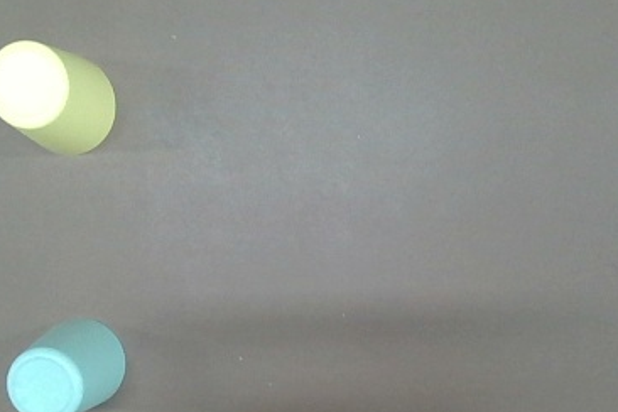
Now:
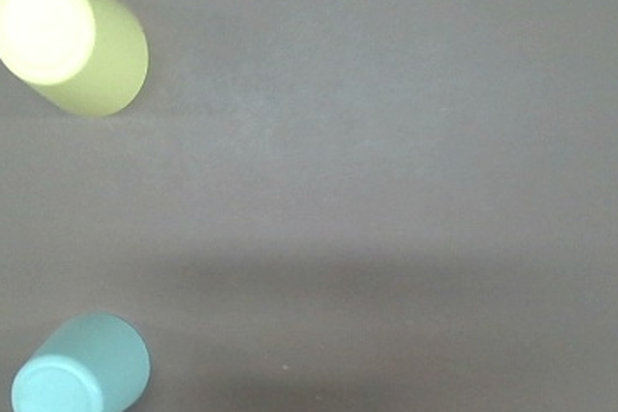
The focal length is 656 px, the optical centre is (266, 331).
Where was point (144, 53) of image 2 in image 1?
[112, 101]
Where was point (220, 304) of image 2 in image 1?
[183, 307]
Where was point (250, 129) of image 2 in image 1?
[202, 159]
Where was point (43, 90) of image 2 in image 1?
[28, 133]
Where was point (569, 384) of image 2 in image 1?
[483, 362]
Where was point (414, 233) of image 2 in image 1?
[343, 240]
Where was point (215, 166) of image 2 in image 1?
[174, 191]
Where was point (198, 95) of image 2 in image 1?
[157, 133]
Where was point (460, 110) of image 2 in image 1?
[373, 137]
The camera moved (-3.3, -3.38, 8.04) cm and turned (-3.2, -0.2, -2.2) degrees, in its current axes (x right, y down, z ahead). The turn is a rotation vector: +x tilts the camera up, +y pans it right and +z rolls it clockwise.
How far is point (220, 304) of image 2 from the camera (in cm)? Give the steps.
Match in image 1: (183, 307)
Lens distortion: small
Without the rotation = (183, 307) rotated by (3.2, 0.2, 2.2) degrees = (187, 267)
Shift in y = 267 - 304 = -37 px
Pixels from centre = 267 - 331 = -64 px
Depth = (focal length · move down - pixels from centre · move ahead) / shift = (656 · (-3.38) - (-64) · 8.04) / (-37) = (-2217.28 - (-514.56)) / (-37) = -1702.72 / (-37) = 46.0 cm
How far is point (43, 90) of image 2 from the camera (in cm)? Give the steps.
Match in image 1: (28, 133)
Lens distortion: small
Without the rotation = (28, 133) rotated by (3.2, 0.2, 2.2) degrees = (35, 83)
Shift in x = 35 - 43 = -8 px, too small to triangulate
Estimated depth ≈ 36.3 cm
